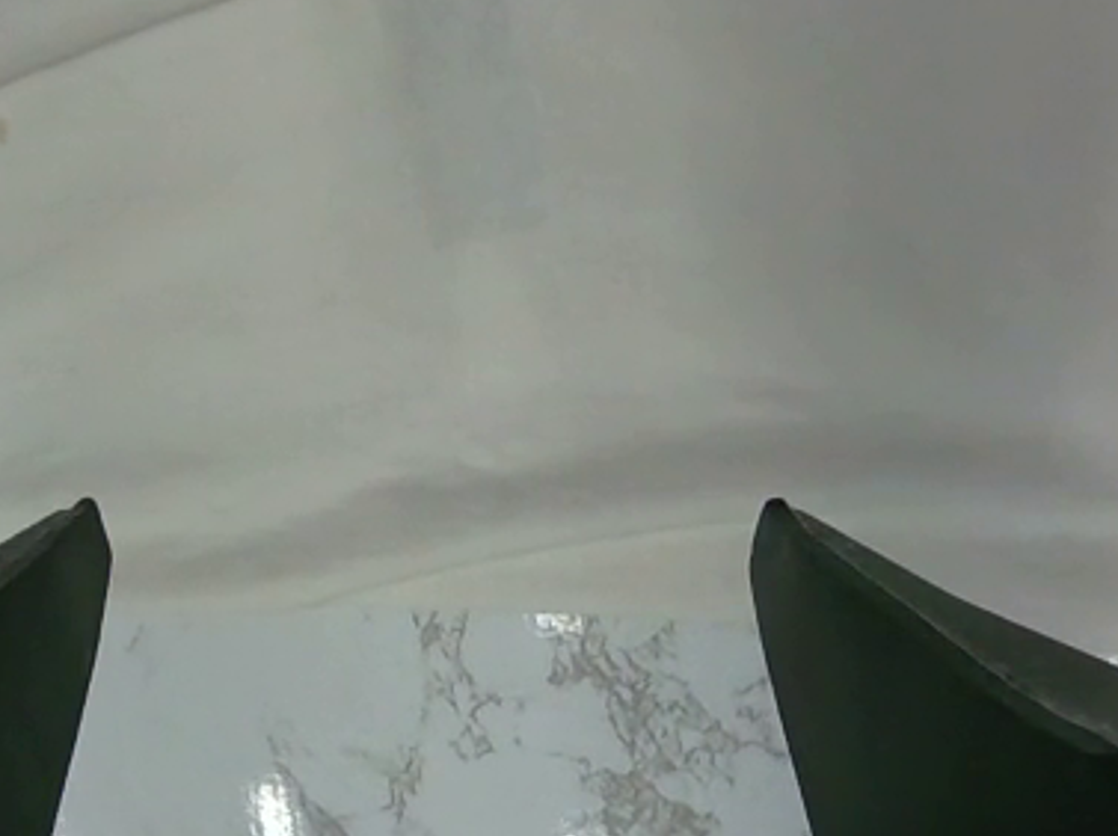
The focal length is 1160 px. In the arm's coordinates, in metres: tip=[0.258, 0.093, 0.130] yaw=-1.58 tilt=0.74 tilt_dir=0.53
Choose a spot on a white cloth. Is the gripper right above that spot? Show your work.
White cloth: pixel (882, 149)
Where the gripper would land: (658, 352)
Offset right in the image ≈ 0.043 m
Offset up in the image ≈ 0.044 m
Image right, in the arm's axes = (cos(yaw), sin(yaw)) = (cos(-1.58), sin(-1.58)) = (-0.009, -1.000)
Image up, in the arm's axes = (-sin(yaw), cos(yaw)) = (1.000, -0.009)
Move = offset right × image right + offset up × image up = 0.043 × (-0.009, -1.000) + 0.044 × (1.000, -0.009) = (0.044, -0.043) m
Goal = tip + move = (0.258, 0.093) + (0.044, -0.043) = (0.302, 0.050) m
Distance to move = √(0.044² + (-0.043)²) = 0.062 m
Lined up (within 0.02 m)? 0.062 ≥ 0.02, so no
